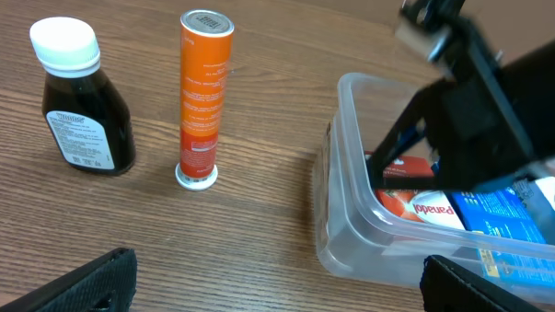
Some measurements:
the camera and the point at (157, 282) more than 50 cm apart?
No
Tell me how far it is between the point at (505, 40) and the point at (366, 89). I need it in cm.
Around 55.3 cm, point to point.
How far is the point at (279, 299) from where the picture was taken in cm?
Maybe 20.4 cm.
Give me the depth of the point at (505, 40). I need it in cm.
Roughly 58.5 cm from the viewpoint.
